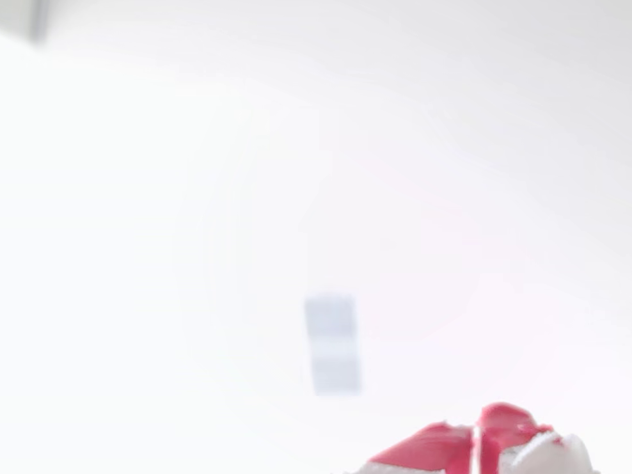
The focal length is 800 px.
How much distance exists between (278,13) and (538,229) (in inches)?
10.50

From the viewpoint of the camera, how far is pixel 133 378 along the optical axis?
0.659 metres

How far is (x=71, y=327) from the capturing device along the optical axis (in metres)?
0.656

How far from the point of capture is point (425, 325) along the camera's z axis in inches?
24.58

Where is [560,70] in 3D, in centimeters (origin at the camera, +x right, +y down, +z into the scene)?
(18.6, -13.1, 57.8)

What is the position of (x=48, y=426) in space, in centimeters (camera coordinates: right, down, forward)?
(-25.5, 17.2, 67.4)

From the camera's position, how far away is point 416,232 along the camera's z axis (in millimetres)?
613

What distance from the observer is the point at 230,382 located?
25.62 inches

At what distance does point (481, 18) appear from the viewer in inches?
22.86

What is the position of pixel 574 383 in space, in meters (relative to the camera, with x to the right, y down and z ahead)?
(0.210, 0.121, 0.616)

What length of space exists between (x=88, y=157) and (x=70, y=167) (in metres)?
0.019

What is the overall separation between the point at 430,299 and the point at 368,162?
0.119m

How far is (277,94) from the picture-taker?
0.611 metres

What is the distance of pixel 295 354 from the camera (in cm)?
64.1

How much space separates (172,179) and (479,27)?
27.1 centimetres

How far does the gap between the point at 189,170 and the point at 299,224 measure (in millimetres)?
99

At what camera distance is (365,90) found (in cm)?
60.2

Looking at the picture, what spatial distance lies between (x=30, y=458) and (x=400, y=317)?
38.1 centimetres
